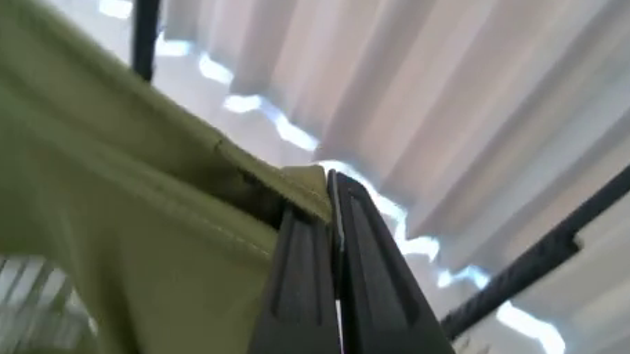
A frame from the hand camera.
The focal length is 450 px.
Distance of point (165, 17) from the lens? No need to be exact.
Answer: The camera is 169 cm from point (165, 17).
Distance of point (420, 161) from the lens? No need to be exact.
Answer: The camera is 143 cm from point (420, 161).
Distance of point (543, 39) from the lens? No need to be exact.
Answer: The camera is 109 cm from point (543, 39).
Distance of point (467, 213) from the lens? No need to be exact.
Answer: The camera is 139 cm from point (467, 213).
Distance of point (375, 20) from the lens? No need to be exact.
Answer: The camera is 130 cm from point (375, 20).
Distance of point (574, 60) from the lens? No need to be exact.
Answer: The camera is 106 cm from point (574, 60).
